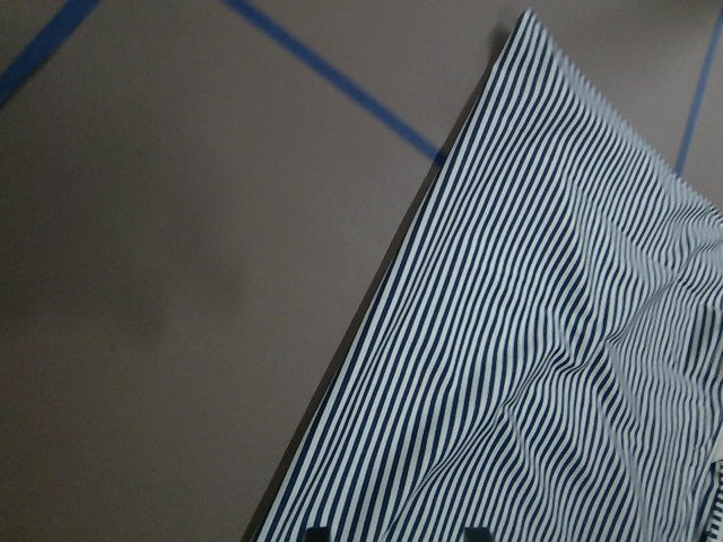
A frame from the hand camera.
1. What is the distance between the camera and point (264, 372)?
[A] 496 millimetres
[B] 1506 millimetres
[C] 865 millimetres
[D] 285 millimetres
[D] 285 millimetres
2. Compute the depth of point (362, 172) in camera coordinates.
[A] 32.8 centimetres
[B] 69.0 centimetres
[A] 32.8 centimetres
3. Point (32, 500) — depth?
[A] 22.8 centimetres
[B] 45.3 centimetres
[A] 22.8 centimetres
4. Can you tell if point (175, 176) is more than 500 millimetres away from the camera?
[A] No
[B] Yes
[A] No
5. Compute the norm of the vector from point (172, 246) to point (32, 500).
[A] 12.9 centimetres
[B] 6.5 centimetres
[A] 12.9 centimetres
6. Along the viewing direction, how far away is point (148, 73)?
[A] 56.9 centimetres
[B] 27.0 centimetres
[B] 27.0 centimetres
